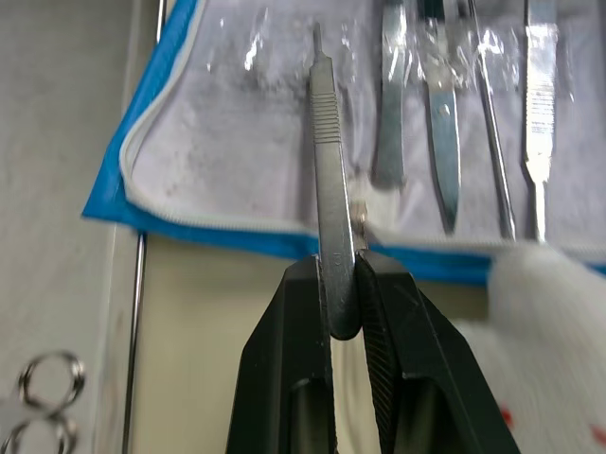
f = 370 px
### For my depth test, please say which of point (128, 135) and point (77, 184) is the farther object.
Point (77, 184)

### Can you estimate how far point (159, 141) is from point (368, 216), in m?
0.084 m

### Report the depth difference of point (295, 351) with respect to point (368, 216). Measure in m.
-0.076 m

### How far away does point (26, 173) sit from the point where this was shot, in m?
0.183 m

